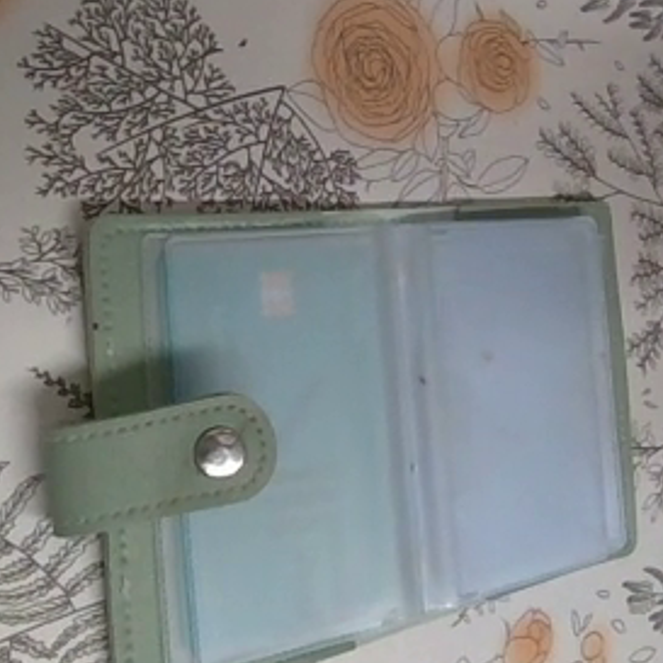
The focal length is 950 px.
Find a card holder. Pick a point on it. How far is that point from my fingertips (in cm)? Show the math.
Where the fingertips would meet: pixel (366, 600), depth ≈ 9.4 cm
Card holder: pixel (406, 372), depth ≈ 23.3 cm
Forward = object depth - fingertip depth = 23.3 - 9.4 = 13.9 cm
Right of the fingertips ≈ 1.3 cm
Down from the fingertips ≈ -0.5 cm
Straight-line distance = √(forward² + right² + down²) = √(13.9² + 1.3² + (-0.5)²) = 14.0 cm
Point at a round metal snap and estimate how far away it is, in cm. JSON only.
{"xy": [219, 448], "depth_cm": 19.6}
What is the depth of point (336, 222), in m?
0.23
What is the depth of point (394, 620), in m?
0.23
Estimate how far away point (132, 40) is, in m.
0.21
